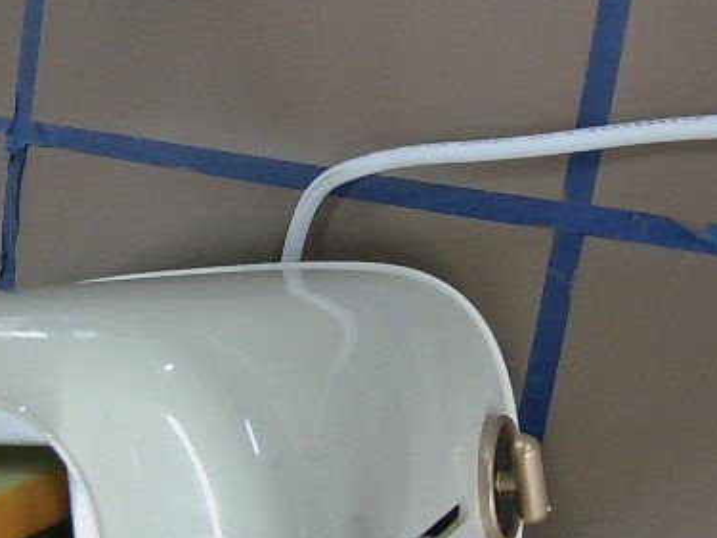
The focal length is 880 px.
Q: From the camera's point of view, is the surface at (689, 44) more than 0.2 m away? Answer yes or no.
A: yes
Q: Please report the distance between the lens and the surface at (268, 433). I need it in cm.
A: Estimated at 17 cm.
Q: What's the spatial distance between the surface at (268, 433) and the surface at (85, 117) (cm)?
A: 25 cm or so.
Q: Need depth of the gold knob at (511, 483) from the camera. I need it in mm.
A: Looks like 261 mm.
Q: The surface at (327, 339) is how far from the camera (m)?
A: Estimated at 0.21 m.
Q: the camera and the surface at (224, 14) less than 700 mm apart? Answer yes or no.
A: yes
